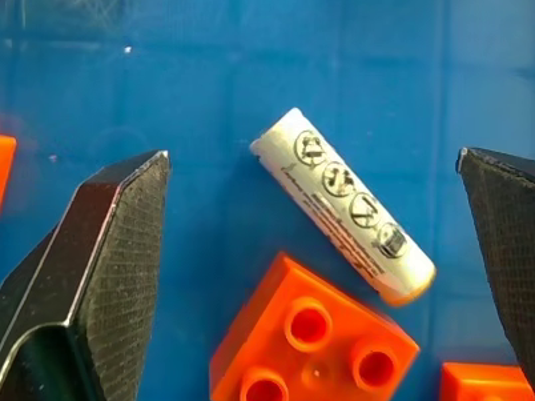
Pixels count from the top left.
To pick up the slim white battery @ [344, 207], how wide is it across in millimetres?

about 15mm

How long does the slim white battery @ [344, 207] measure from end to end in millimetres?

about 52mm

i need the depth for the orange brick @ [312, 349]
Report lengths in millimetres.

about 112mm

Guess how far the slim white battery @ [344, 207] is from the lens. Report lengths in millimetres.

about 120mm

